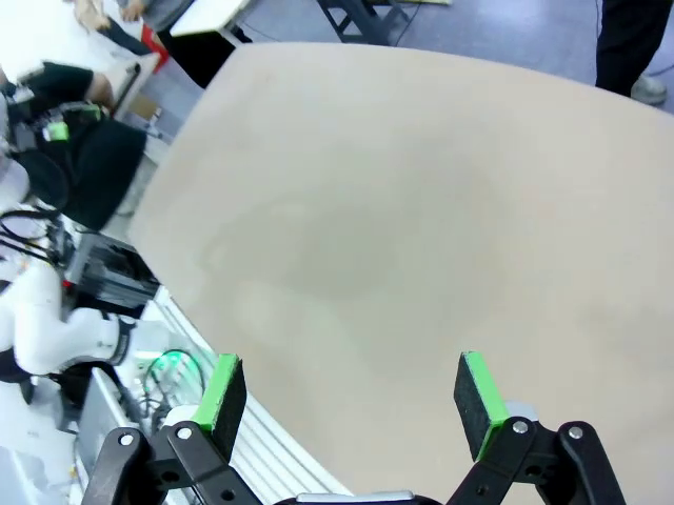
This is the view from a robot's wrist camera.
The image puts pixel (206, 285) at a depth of 25.9 inches.
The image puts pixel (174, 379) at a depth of 33.5 inches.
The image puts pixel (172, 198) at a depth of 32.5 inches.
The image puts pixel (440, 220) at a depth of 17.8 inches.
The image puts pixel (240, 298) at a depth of 23.6 inches.
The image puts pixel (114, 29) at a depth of 137.9 inches.
